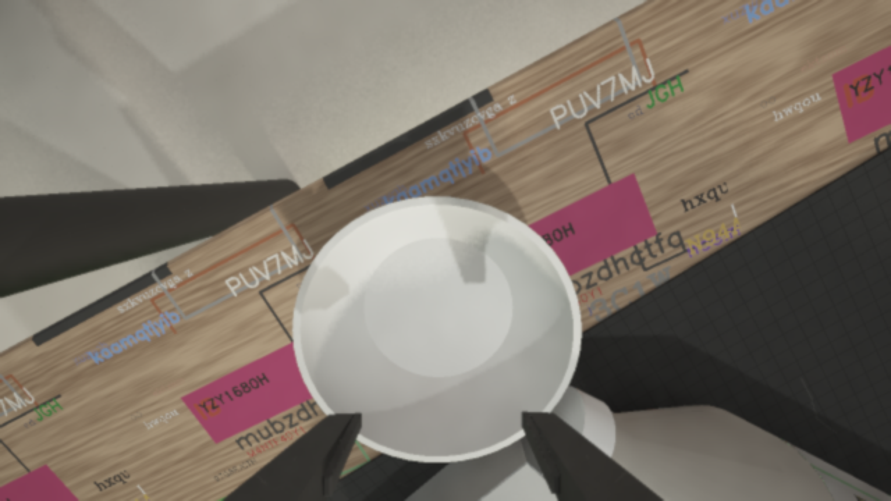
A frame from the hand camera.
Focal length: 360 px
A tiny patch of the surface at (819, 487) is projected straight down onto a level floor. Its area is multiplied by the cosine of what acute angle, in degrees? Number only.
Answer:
62
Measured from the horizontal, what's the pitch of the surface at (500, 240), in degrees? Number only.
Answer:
53
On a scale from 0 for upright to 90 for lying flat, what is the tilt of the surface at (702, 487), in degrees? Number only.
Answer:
49
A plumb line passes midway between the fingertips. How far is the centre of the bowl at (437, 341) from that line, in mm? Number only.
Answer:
13
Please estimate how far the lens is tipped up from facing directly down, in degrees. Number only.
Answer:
13
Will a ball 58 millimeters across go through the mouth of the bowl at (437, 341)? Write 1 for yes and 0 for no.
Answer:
1
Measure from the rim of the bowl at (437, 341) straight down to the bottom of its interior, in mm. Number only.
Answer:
28
